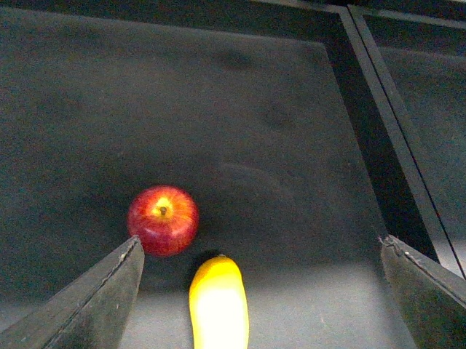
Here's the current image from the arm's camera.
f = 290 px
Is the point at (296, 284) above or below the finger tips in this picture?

In the picture, the point at (296, 284) is below the finger tips.

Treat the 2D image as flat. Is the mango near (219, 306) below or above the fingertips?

The mango near (219, 306) appears below the fingertips in the 2D image.

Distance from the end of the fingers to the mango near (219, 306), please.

The fingertips are 21.0 centimetres from the mango near (219, 306).

